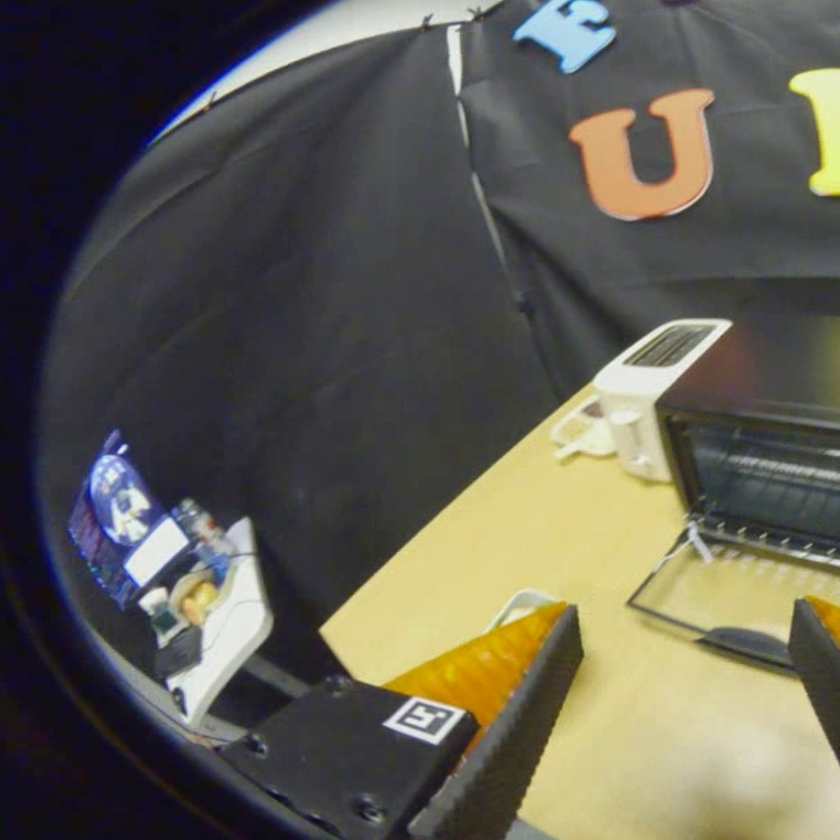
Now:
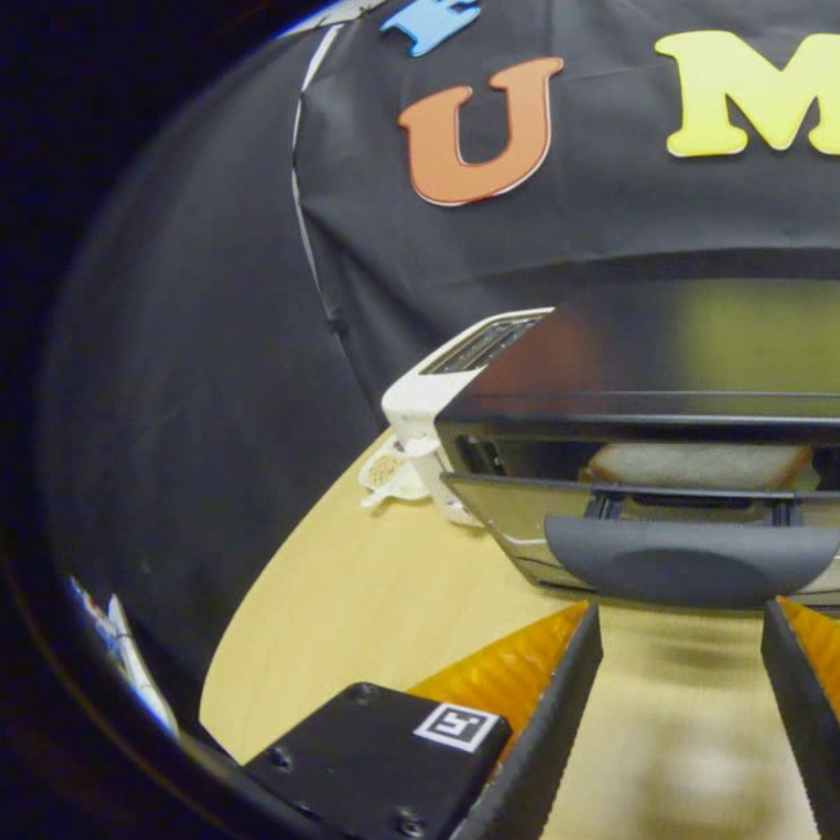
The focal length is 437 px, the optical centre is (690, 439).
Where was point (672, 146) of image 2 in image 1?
[815, 185]
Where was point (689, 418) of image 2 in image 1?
[807, 422]
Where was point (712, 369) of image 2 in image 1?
[839, 391]
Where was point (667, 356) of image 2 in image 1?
[810, 376]
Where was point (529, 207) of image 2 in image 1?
[695, 227]
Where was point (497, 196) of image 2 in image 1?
[668, 215]
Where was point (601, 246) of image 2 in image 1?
[761, 267]
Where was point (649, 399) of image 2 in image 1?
[788, 409]
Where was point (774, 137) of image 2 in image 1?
out of view
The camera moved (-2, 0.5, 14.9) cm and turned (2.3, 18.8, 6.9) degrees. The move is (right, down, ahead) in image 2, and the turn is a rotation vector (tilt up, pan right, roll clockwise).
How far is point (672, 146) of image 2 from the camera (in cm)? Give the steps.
Same point in image 1: (815, 185)
Lens distortion: too large to triangulate
Estimated depth ≈ 48.5 cm
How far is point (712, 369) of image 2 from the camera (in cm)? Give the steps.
Same point in image 1: (839, 391)
Lens distortion: too large to triangulate
Estimated depth ≈ 20.9 cm
